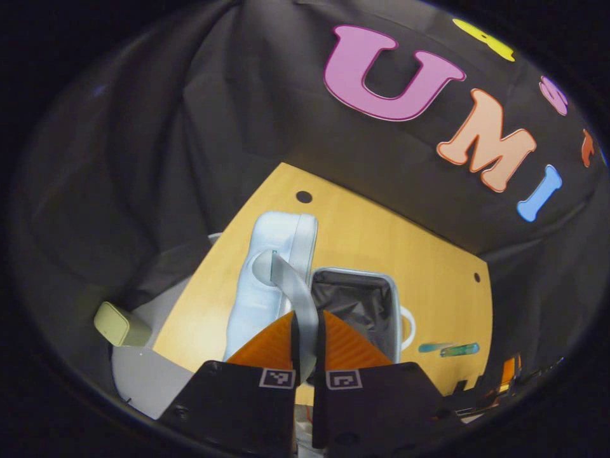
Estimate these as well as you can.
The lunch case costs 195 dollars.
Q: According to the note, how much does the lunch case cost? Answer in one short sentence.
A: The lunch case costs 195 dollars.
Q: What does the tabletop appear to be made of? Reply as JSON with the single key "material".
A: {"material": "wood"}
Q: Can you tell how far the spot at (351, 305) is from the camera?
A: Looks like 45.2cm.
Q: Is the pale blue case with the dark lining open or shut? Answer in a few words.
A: It is open.
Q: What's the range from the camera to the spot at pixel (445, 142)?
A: About 41.4cm from the camera.
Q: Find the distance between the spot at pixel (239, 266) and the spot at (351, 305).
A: Approximately 29.1cm.
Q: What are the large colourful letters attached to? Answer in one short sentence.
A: The letters are on the black fabric behind the table.
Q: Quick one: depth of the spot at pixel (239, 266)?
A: 45.8cm.
